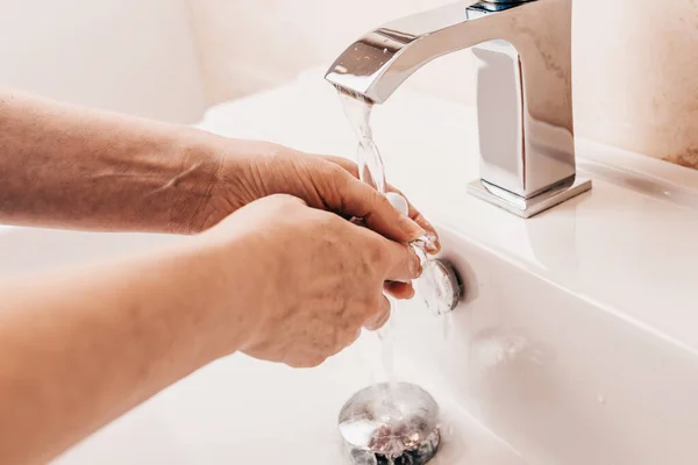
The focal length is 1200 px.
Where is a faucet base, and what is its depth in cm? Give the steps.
Position in the image: (532, 202)
Edge pixels: (471, 194), (590, 188)
Size in the image = sqrt((590 - 471)^2 + (194 - 188)^2) = 119 px
Physical size ≈ 7.0 cm
Depth = focal length * physical size / size in the image = 1200 * 7.0 / 119 = 70.6 cm
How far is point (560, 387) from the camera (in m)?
0.647
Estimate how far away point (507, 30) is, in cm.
65.1
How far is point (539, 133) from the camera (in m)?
0.686
